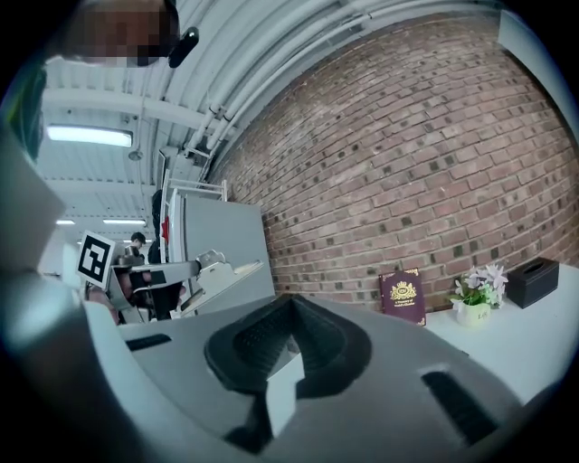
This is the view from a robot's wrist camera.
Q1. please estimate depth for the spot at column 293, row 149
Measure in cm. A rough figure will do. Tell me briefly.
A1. Measured from the camera, the spot at column 293, row 149 is 85cm away.

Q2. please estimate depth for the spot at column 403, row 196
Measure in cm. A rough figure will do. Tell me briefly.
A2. Measured from the camera, the spot at column 403, row 196 is 47cm away.

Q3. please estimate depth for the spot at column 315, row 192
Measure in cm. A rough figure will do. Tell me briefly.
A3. Measured from the camera, the spot at column 315, row 192 is 75cm away.

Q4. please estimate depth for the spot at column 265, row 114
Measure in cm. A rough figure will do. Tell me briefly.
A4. Measured from the camera, the spot at column 265, row 114 is 109cm away.

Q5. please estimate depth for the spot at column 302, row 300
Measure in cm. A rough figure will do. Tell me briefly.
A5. Measured from the camera, the spot at column 302, row 300 is 9cm away.

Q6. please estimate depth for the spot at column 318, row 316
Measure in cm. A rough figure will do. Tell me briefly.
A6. Measured from the camera, the spot at column 318, row 316 is 7cm away.

